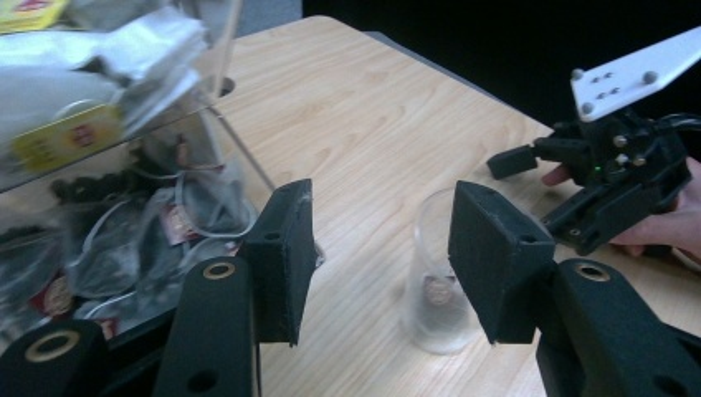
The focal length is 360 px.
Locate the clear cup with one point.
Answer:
[438,273]

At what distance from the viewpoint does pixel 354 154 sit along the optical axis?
1.149ft

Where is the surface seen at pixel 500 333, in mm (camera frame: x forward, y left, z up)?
(81, -34, -31)

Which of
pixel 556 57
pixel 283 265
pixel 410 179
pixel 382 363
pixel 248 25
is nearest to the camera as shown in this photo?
pixel 283 265

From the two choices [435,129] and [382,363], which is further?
[435,129]

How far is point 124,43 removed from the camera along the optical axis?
0.119m

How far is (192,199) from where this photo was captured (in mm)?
179

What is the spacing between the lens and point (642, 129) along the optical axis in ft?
0.717

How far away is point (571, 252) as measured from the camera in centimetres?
28.7

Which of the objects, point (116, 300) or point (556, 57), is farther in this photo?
point (556, 57)

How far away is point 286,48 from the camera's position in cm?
48.4

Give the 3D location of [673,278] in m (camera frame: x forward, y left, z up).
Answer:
(0.284, -0.259, -0.065)

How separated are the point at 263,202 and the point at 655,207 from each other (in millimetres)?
281

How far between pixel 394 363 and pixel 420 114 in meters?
0.275

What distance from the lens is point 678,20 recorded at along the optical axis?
0.672 meters

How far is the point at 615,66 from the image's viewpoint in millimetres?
231

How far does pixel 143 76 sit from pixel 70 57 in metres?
0.020

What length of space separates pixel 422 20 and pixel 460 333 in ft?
3.951
